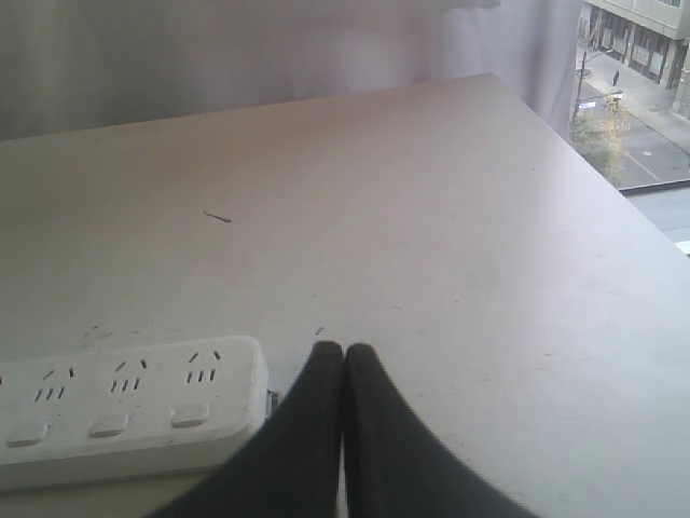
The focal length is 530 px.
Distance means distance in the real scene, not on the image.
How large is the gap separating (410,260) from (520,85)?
1.635ft

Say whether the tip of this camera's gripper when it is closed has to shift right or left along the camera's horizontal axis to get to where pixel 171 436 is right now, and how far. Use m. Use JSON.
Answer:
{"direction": "left", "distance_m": 0.086}

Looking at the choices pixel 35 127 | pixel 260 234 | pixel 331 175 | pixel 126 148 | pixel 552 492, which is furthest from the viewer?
pixel 35 127

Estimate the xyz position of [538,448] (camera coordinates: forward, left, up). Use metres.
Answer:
(0.286, -0.104, -0.112)

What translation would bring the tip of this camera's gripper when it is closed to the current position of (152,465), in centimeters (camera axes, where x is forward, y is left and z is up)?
(15.8, 9.9, -8.6)

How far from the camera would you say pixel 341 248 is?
433mm

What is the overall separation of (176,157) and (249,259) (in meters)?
0.217

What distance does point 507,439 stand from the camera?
291 mm

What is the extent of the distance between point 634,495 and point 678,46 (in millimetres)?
2779

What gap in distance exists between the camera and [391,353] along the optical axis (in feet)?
1.127

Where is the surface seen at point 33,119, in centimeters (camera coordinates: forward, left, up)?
(70.0, 40.4, 15.4)

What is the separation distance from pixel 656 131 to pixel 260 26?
7.072 feet

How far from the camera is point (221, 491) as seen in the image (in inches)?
2.48

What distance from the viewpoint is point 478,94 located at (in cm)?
65.0

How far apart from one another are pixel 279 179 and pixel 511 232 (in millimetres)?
230

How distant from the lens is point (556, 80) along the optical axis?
782 mm

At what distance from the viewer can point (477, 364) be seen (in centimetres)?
33.1

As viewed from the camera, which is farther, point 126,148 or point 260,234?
point 126,148

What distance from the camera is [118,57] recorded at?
680 mm

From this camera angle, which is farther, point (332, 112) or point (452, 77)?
point (452, 77)

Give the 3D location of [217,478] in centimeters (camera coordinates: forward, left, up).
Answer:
(6.5, 1.5, -2.9)

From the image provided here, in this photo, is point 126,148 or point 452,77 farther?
point 452,77

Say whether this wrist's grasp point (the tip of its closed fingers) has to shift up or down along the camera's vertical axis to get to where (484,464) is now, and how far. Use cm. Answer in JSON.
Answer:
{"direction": "down", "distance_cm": 8.7}

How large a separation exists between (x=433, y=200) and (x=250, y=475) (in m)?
0.424

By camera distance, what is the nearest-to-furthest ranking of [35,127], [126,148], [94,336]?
[94,336], [126,148], [35,127]

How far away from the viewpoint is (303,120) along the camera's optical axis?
0.636 metres

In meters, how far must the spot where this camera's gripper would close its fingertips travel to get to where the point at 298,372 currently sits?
0.226
